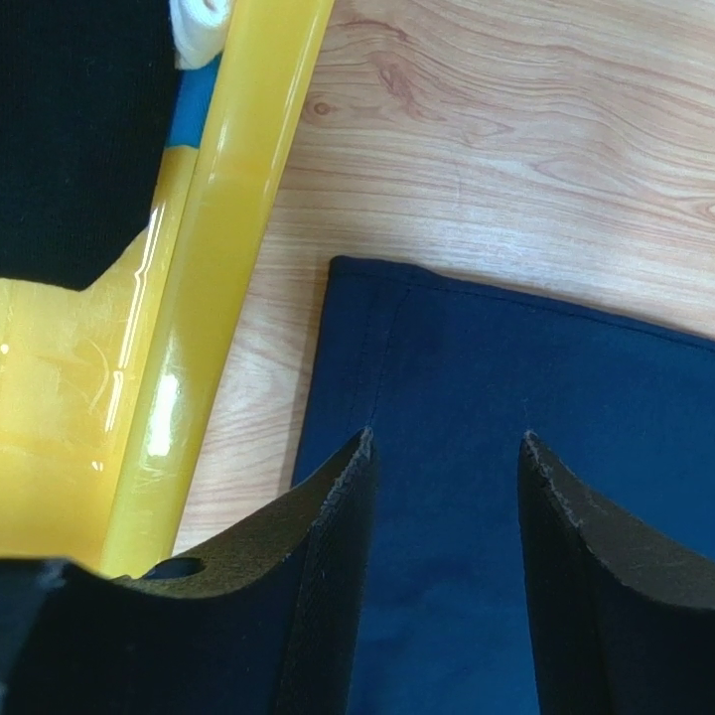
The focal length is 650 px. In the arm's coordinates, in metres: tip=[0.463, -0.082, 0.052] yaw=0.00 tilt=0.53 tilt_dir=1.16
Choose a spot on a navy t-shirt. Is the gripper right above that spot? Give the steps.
Navy t-shirt: pixel (700, 478)
Where the gripper would land: (416, 379)
Error right in the picture ≈ 0.100 m
Error up in the picture ≈ -0.047 m
Picture right, in the arm's axes = (cos(yaw), sin(yaw)) = (cos(0.00), sin(0.00)) = (1.000, 0.000)
Picture up, in the arm's axes = (-sin(yaw), cos(yaw)) = (0.000, 1.000)
Move = error right · picture right + error up · picture up = 0.100 · (1.000, 0.000) + (-0.047) · (0.000, 1.000) = (0.100, -0.047) m
Goal = tip + move = (0.463, -0.082) + (0.100, -0.047) = (0.563, -0.129) m
Length of the move = √(0.100² + (-0.047)²) = 0.110 m
Lined up (within 0.02 m)? 0.110 ≥ 0.02, so no
